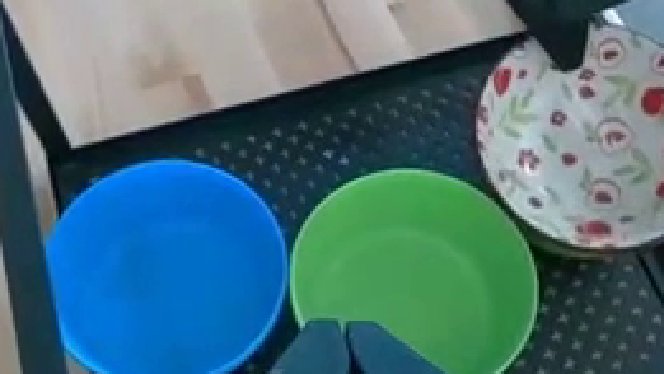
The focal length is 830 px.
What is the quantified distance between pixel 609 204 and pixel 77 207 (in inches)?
10.73

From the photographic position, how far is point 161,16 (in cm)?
54.4

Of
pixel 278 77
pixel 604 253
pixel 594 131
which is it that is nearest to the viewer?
pixel 604 253

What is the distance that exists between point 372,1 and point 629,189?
214 millimetres

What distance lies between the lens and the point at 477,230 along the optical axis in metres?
0.436

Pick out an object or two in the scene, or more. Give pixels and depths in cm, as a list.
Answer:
- floral bowl (606,141): 45.0 cm

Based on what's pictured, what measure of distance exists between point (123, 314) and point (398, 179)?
16.0 centimetres

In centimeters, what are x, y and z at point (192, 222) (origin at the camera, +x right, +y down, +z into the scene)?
(-7.5, 1.9, 44.1)

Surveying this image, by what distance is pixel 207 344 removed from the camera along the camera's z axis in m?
0.419

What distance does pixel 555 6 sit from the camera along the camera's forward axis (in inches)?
13.38

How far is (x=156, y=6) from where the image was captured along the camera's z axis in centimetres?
54.9

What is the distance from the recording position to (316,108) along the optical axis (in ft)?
1.679

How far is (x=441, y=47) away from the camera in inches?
21.27

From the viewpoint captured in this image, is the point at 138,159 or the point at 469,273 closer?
the point at 469,273

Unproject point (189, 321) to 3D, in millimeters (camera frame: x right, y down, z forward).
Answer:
(-75, 71, 430)

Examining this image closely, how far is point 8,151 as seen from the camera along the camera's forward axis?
31.3 centimetres

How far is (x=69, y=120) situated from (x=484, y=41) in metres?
0.264

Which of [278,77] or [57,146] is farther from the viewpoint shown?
[278,77]
